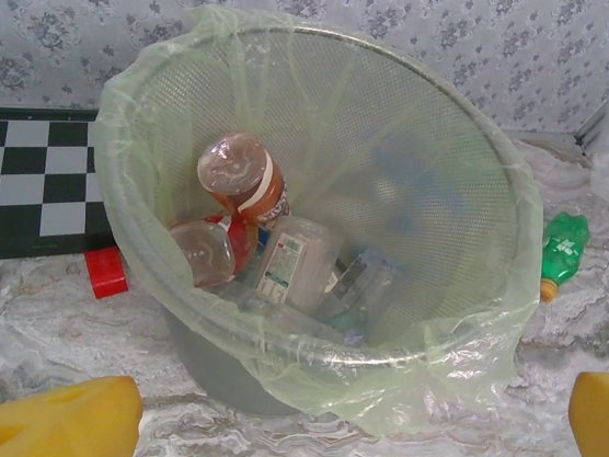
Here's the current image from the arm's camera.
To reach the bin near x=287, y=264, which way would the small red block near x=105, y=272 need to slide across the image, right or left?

right

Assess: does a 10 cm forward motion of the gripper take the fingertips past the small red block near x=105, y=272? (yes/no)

No.

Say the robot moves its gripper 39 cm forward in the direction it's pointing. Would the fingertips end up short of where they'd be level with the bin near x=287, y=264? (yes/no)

No.

